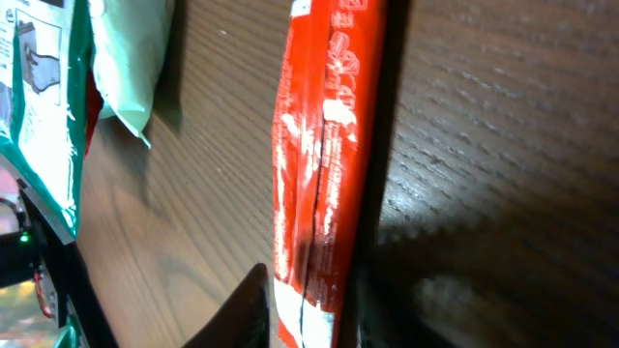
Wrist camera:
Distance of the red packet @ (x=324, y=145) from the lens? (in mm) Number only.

83

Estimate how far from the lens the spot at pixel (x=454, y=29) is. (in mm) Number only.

71

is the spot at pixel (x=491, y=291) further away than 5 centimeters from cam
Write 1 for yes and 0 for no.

1

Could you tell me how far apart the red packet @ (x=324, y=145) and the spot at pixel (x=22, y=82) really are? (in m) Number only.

0.211

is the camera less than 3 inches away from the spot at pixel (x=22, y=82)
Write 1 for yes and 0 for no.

0

